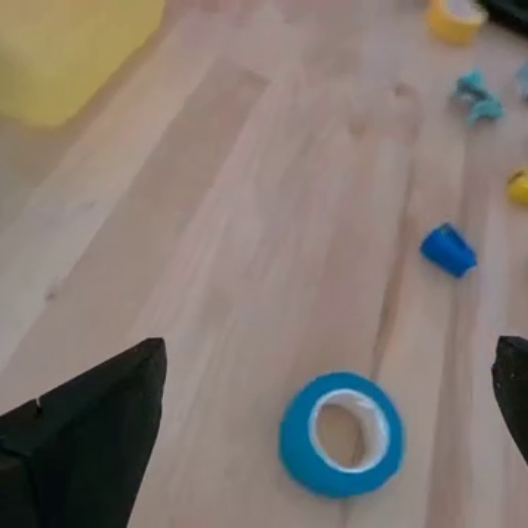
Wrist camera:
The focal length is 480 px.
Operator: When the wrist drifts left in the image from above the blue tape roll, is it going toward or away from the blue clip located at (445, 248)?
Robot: away from
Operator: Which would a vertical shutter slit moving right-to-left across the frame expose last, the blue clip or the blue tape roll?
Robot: the blue tape roll
